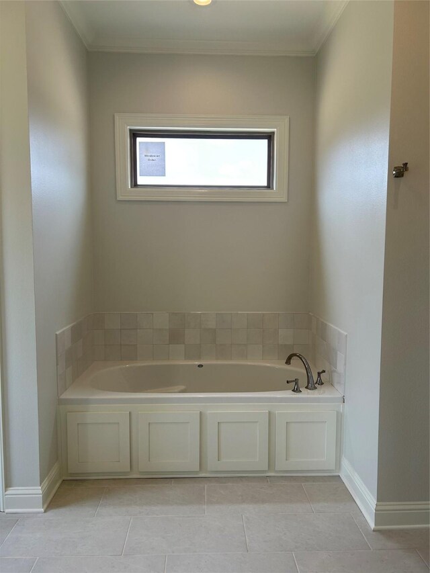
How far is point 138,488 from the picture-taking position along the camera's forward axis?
7.77 feet

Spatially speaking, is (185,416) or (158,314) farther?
(158,314)

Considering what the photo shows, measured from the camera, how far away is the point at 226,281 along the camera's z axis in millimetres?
3199

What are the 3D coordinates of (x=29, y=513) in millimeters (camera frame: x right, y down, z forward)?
(-967, 1182, 2117)

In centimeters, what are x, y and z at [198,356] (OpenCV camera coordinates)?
(-13, 56, 324)

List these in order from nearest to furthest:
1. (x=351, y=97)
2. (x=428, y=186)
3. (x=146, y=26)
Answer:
(x=428, y=186), (x=351, y=97), (x=146, y=26)

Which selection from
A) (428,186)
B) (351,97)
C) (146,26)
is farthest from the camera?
(146,26)

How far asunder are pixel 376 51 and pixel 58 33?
1.79 m

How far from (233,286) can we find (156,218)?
2.60 feet

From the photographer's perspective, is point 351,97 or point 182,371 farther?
point 182,371

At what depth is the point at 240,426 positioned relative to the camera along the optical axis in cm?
246

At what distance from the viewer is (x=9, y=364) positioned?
2072 millimetres

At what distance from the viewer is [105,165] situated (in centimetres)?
308

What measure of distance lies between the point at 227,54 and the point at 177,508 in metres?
3.04

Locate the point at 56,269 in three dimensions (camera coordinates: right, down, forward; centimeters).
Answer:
(-92, -10, 237)

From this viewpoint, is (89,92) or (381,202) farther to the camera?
(89,92)

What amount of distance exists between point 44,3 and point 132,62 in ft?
2.99

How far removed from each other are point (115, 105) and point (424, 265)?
2.41 metres

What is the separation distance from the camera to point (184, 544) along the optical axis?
6.18 ft

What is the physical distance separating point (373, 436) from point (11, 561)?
176cm

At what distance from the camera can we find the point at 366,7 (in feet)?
6.95

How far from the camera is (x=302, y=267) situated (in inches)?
127

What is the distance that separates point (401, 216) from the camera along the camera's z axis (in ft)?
6.21
